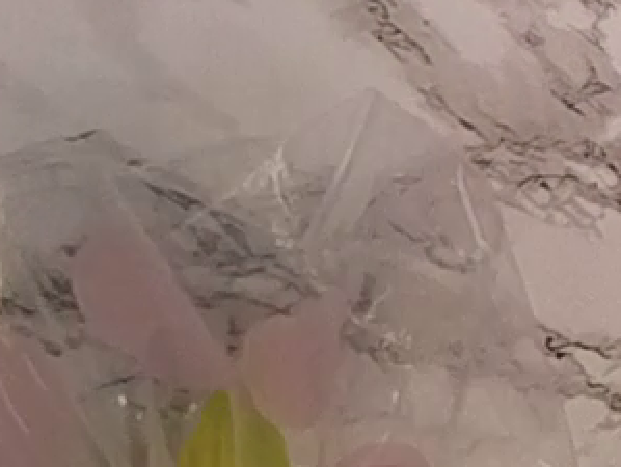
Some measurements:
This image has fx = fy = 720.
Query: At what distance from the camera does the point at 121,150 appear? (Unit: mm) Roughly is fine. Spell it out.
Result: one hundred ninety-three millimetres
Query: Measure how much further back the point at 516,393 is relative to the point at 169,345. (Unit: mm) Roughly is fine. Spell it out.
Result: thirty-nine millimetres
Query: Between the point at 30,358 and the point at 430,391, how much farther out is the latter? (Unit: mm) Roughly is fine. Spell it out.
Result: forty-two millimetres
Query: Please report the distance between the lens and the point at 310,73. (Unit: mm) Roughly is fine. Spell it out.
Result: two hundred twenty-three millimetres
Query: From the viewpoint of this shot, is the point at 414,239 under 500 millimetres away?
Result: yes
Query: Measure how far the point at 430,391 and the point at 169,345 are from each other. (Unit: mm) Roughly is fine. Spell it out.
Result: eighty millimetres
